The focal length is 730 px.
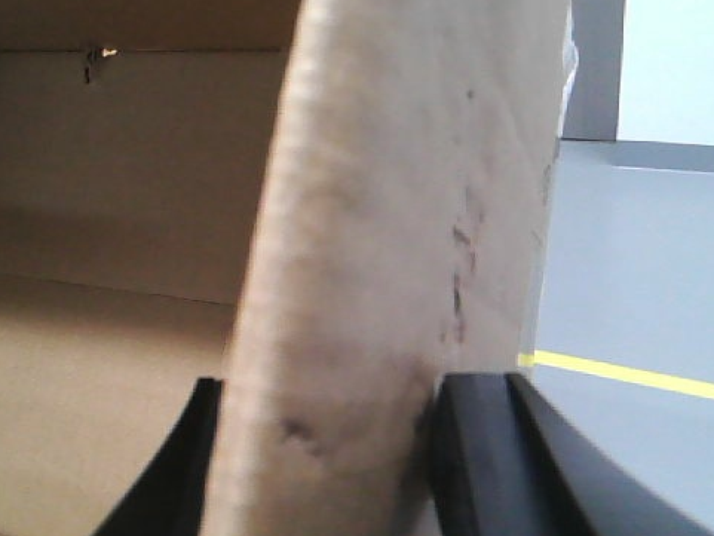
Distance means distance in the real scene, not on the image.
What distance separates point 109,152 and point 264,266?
1.174 feet

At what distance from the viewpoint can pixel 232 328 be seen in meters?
0.37

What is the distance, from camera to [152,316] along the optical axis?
38.4 centimetres

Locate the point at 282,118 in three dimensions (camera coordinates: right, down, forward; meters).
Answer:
(-0.008, -0.016, 0.080)

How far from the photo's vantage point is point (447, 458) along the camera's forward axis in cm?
9.8

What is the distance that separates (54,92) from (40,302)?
0.12 meters

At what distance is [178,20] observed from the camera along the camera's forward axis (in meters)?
0.34

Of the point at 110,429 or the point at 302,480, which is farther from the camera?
the point at 110,429

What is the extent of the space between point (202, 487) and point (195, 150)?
1.029 ft

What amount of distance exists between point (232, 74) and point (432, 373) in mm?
299

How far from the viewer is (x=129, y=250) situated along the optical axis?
0.39 metres

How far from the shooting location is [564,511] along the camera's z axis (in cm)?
8.2

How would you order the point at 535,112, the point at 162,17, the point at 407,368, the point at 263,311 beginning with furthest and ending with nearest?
the point at 162,17
the point at 535,112
the point at 407,368
the point at 263,311

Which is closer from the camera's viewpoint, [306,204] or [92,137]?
[306,204]

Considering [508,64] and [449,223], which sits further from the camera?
[508,64]

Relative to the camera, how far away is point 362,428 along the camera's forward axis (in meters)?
0.09

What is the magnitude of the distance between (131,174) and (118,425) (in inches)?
5.15

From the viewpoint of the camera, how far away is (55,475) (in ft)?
1.26

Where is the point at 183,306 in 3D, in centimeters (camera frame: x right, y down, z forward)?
(-8.8, 1.9, 37.8)

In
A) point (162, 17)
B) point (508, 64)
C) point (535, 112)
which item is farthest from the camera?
point (162, 17)

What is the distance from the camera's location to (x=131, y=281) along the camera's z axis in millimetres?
391

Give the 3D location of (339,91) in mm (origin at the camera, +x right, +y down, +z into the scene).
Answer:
(-2, -19, 80)

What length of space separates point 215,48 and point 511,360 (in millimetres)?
257
